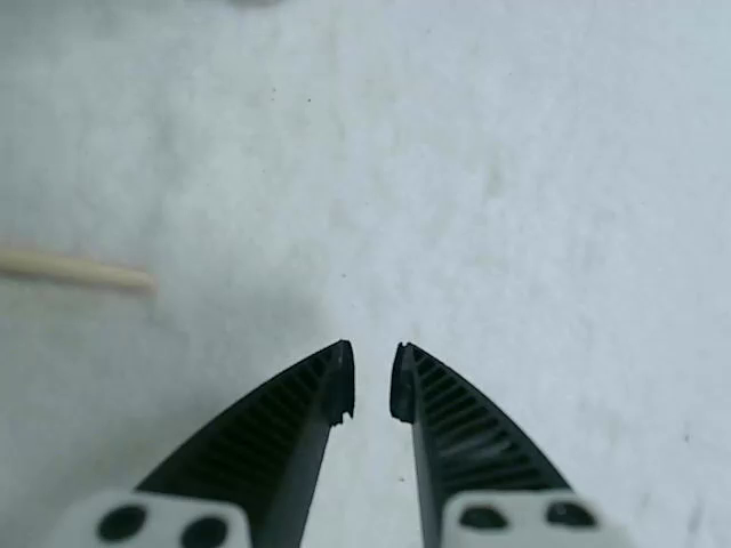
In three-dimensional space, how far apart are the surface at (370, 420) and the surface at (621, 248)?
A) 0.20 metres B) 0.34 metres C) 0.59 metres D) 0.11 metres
D) 0.11 metres
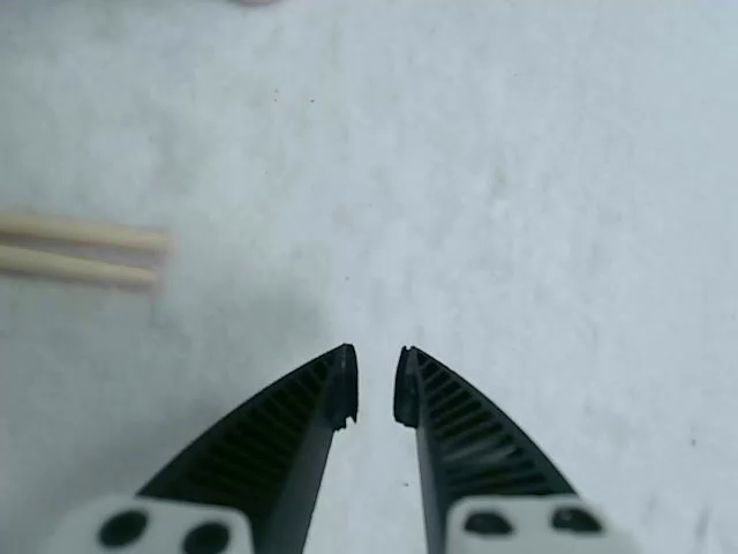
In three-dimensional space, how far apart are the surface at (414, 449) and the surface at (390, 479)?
0.01 metres
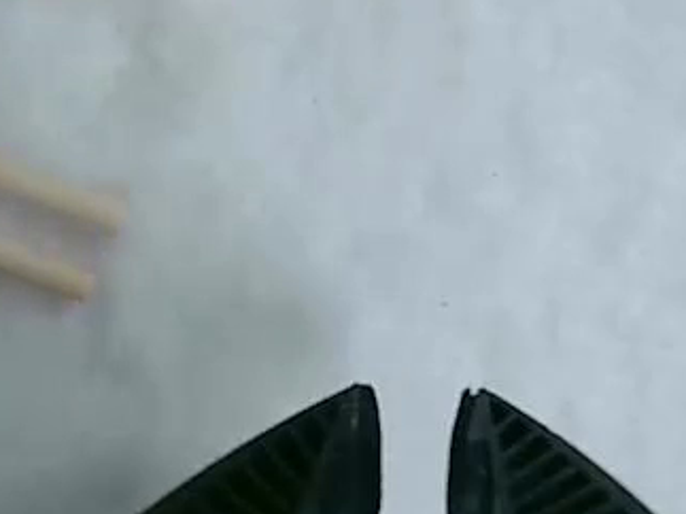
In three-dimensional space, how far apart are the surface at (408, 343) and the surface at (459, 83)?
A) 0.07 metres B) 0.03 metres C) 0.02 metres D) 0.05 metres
D) 0.05 metres
